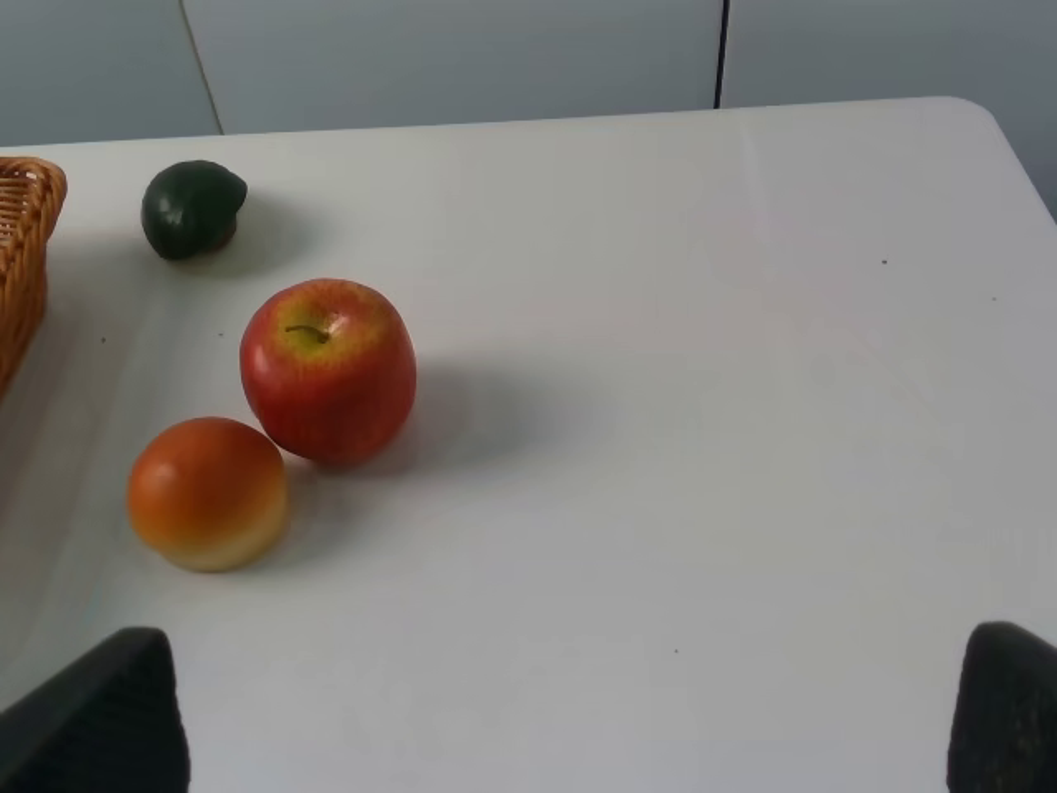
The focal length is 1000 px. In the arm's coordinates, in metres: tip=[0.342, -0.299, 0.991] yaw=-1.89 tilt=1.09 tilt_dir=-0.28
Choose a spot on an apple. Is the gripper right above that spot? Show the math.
Apple: pixel (327, 367)
Going straight down, the gripper lands: below the image
Gap right in the image ≈ -0.096 m
Gap up in the image ≈ 0.238 m
Image right, in the arm's axes = (cos(yaw), sin(yaw)) = (cos(-1.89), sin(-1.89)) = (-0.314, -0.949)
Image up, in the arm's axes = (-sin(yaw), cos(yaw)) = (0.949, -0.314)
Move = gap right × image right + gap up × image up = -0.096 × (-0.314, -0.949) + 0.238 × (0.949, -0.314) = (0.256, 0.016) m
Target = tip + move = (0.342, -0.299) + (0.256, 0.016) = (0.598, -0.283) m
Length of the move = √(0.256² + 0.016²) = 0.256 m
Lined up (within 0.02 m)? 0.256 ≥ 0.02, so no
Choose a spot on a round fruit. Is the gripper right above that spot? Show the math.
Round fruit: pixel (208, 493)
Going straight down, the gripper lands: below the image
Gap right in the image ≈ -0.142 m
Gap up in the image ≈ 0.186 m
Image right, in the arm's axes = (cos(yaw), sin(yaw)) = (cos(-1.89), sin(-1.89)) = (-0.314, -0.949)
Image up, in the arm's axes = (-sin(yaw), cos(yaw)) = (0.949, -0.314)
Move = gap right × image right + gap up × image up = -0.142 × (-0.314, -0.949) + 0.186 × (0.949, -0.314) = (0.221, 0.076) m
Target = tip + move = (0.342, -0.299) + (0.221, 0.076) = (0.563, -0.223) m
Length of the move = √(0.221² + 0.076²) = 0.234 m
Lined up (within 0.02 m)? 0.234 ≥ 0.02, so no
